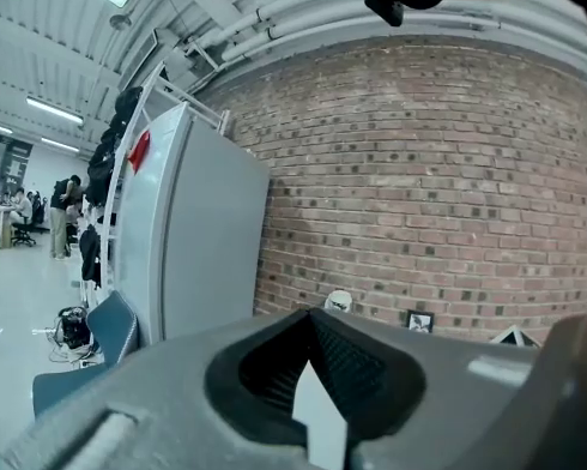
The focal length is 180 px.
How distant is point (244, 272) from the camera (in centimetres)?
84.7

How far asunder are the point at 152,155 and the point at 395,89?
3.771 feet

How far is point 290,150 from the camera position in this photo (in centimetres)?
96.1

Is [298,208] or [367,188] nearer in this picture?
[367,188]

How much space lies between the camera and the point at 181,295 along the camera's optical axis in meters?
0.558

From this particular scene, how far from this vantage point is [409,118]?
26.12 inches

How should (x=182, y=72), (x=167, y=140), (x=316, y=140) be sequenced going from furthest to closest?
1. (x=182, y=72)
2. (x=316, y=140)
3. (x=167, y=140)

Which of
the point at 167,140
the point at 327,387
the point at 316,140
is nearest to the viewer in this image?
the point at 327,387

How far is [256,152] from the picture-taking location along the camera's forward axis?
3.531ft

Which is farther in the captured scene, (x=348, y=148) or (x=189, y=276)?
(x=348, y=148)

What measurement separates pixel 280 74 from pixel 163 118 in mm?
1012

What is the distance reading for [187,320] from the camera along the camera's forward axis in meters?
0.580

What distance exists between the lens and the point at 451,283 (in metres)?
0.575

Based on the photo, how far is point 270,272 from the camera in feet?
3.204

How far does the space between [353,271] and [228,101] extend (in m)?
1.657

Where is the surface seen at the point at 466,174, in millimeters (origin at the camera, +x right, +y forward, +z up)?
(738, 548, 249)

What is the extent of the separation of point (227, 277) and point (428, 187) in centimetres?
94.4

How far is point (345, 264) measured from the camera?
0.791 meters

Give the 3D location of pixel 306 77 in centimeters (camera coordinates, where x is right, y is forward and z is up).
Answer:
(6.6, 94.8, 104.9)

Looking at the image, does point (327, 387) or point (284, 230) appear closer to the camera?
point (327, 387)

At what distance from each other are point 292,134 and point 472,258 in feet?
3.592

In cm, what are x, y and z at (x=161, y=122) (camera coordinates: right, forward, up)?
(-48.8, 50.5, 39.2)

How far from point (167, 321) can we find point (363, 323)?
2.185 ft
